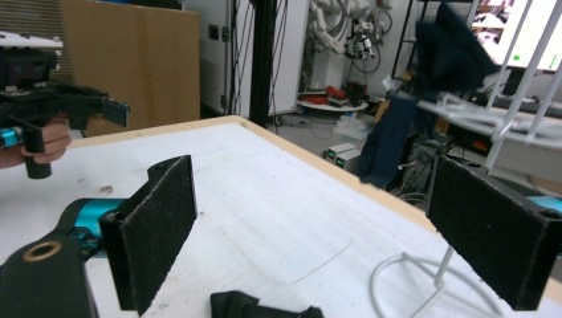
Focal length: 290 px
(1) Is the surface at <235, 102> at less than 9 ft from the camera?
Solution: Yes
(2) Which is more close to camera, the surface at <419, 93> or the surface at <479, 184>?
Solution: The nearer one is the surface at <479, 184>.
(3) Say which is more distant from the camera: the surface at <219, 28> or the surface at <236, 62>.
Solution: Probably the surface at <219, 28>.
